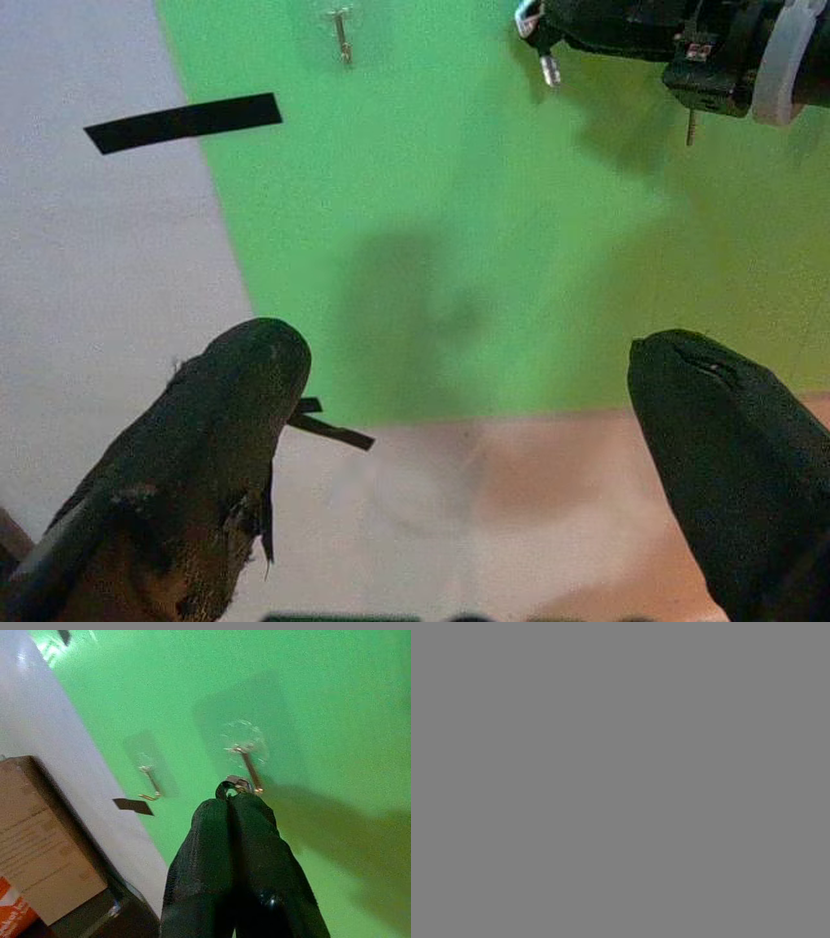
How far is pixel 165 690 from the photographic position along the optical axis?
0.441 feet

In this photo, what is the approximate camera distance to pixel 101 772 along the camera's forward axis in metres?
0.299

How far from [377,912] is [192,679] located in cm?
13.1

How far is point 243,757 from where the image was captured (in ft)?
0.388

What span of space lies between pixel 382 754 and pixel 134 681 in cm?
12.8

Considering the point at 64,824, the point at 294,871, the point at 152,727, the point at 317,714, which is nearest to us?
the point at 294,871

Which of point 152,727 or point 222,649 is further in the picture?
point 152,727

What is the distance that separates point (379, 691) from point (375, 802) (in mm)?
37

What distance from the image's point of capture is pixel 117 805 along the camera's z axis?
1.073ft

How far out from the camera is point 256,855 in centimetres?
6.4

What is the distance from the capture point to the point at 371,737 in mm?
78

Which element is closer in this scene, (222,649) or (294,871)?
(294,871)

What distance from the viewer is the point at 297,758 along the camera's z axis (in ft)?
0.327

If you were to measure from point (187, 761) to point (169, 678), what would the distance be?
1.90 inches

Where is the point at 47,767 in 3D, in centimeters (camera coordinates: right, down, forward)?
(-34.0, -3.1, 56.3)

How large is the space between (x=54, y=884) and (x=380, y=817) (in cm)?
71.3

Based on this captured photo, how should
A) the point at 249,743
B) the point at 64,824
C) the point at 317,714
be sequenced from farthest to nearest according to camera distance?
the point at 64,824
the point at 249,743
the point at 317,714

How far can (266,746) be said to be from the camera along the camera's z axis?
10.7 centimetres

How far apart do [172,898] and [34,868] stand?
68.2cm

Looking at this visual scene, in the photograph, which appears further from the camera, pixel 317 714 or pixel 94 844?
pixel 94 844

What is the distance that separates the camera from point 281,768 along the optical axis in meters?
0.108

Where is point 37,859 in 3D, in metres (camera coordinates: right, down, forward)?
(-0.383, 0.180, 0.596)

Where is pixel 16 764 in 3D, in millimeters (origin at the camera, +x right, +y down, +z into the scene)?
(-403, -36, 556)
